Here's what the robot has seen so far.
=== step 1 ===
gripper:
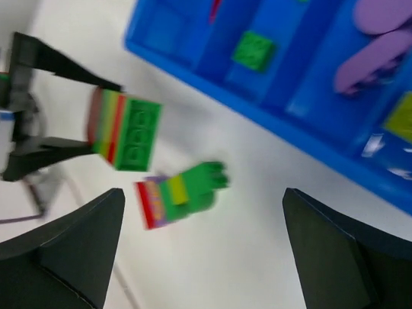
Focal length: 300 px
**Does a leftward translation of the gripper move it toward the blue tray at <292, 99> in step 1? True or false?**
False

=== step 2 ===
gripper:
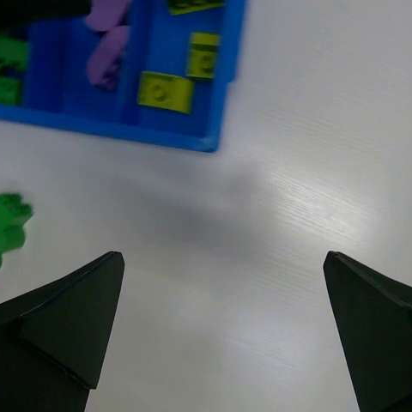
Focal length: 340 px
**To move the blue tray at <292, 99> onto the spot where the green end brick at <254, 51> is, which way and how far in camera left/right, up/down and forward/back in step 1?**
Left 1.4 in; up 1.9 in; forward 0.4 in

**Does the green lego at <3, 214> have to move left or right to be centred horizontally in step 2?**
Right

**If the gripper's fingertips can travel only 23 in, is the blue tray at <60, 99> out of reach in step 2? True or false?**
False

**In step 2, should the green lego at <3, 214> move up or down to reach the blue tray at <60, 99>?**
Up

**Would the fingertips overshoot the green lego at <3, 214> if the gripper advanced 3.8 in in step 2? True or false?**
False

